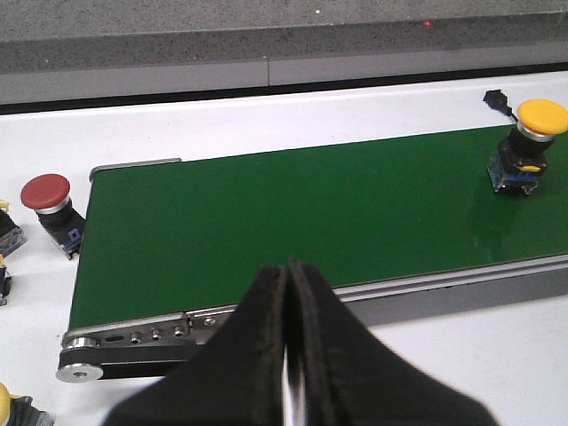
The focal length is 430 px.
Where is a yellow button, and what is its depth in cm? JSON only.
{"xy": [543, 115], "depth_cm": 32.2}
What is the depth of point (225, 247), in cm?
33.4
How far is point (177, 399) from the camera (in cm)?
6.0
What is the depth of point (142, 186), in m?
0.374
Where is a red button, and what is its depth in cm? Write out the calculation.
Position in the image: (46, 191)
Edge pixels: (21, 191), (68, 191)
Size in pixels = 68 - 21 = 47 px
Real size ~ 3.7 cm
Depth = focal length * real size / size in pixels = 430 * 3.7 / 47 = 33.9 cm
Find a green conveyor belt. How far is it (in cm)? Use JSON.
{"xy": [180, 234], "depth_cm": 34.1}
